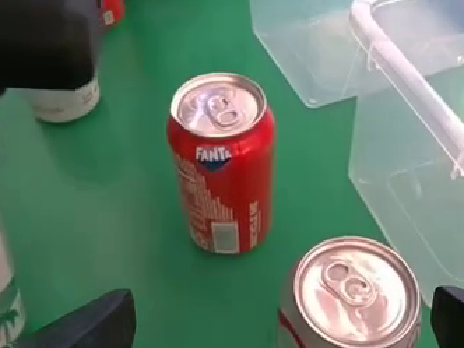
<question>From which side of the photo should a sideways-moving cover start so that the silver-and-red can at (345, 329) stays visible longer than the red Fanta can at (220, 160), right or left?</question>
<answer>left</answer>
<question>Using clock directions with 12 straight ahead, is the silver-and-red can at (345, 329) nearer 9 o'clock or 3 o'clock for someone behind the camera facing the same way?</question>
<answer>3 o'clock</answer>
